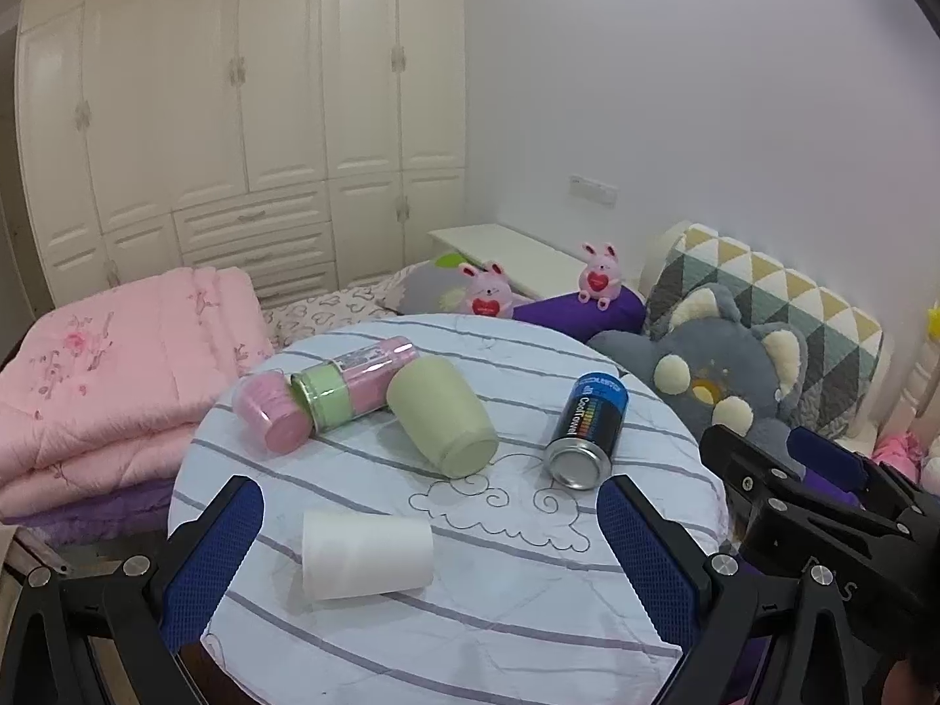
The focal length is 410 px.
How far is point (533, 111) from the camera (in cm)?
148.8
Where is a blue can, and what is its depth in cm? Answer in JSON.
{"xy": [587, 430], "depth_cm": 32.5}
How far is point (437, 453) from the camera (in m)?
0.341
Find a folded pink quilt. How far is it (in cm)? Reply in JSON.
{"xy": [107, 390], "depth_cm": 71.5}
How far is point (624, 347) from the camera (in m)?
0.878
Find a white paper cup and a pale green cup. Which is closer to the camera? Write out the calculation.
White paper cup: pixel (365, 553), depth ≈ 23.7 cm
Pale green cup: pixel (441, 416), depth ≈ 35.0 cm
Depths: 23.7 < 35.0
Closer to the camera: white paper cup
